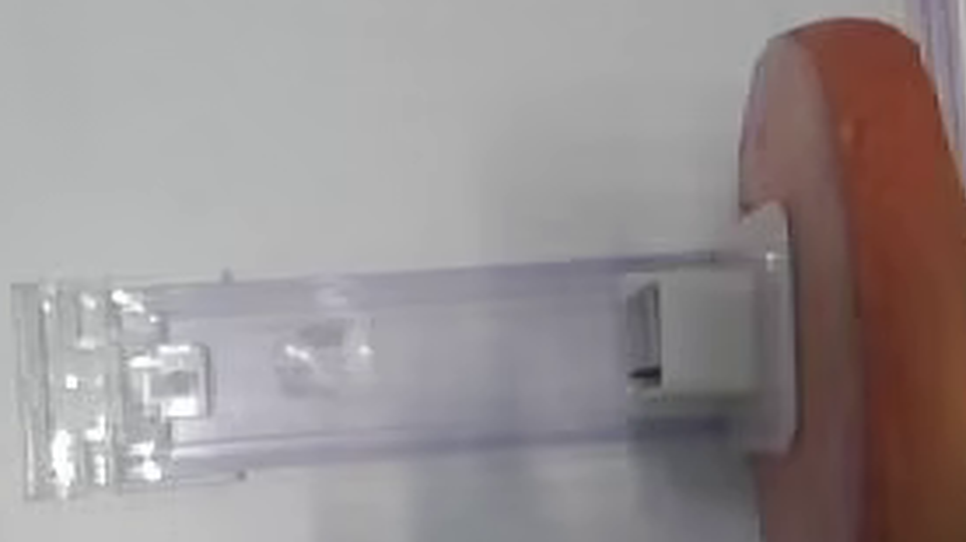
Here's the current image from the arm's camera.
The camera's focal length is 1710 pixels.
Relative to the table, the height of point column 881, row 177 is 94 mm.
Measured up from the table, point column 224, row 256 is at 0 mm.
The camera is 314 mm above the table.
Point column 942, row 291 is 98 mm above the table.
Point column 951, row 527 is 93 mm above the table.
